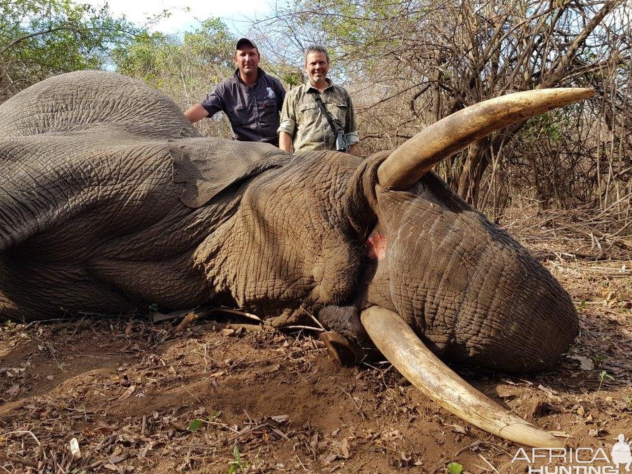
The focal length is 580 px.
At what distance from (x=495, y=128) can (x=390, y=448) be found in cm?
135

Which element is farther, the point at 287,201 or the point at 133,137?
the point at 133,137

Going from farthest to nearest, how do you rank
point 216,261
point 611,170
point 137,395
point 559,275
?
point 611,170
point 559,275
point 216,261
point 137,395

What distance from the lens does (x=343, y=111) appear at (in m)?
6.07

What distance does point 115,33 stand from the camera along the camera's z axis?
1170 centimetres

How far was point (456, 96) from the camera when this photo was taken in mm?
7304

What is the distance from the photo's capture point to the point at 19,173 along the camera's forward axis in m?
3.49

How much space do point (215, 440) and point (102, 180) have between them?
6.13 ft

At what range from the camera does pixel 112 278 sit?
3575 millimetres

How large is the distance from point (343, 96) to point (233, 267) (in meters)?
3.30

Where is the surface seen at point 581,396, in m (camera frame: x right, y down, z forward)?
(1.23, 0.74, 2.70)

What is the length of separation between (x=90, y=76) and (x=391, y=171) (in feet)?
10.4

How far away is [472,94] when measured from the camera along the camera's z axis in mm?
7126

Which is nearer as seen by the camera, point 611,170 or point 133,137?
point 133,137

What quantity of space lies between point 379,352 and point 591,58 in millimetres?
5251

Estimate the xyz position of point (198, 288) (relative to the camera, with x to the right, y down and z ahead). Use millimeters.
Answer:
(-712, 314, 3521)

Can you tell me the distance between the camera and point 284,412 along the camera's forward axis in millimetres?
2609

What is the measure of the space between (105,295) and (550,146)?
5.82 metres

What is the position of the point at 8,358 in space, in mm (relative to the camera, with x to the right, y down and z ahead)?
(-1724, 679, 3255)

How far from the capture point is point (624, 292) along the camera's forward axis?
14.3ft

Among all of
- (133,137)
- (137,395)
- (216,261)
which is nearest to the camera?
(137,395)

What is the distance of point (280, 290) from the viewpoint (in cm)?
314

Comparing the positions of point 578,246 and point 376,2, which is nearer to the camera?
point 578,246
